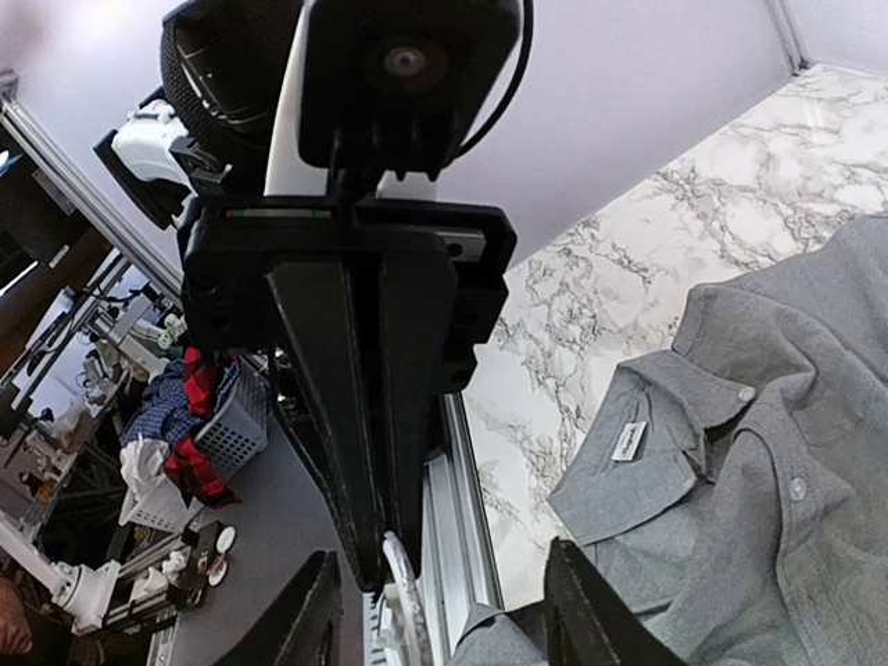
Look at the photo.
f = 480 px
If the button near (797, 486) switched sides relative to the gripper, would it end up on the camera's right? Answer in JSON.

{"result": "no"}

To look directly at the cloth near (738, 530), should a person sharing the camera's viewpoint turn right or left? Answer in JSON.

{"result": "right"}

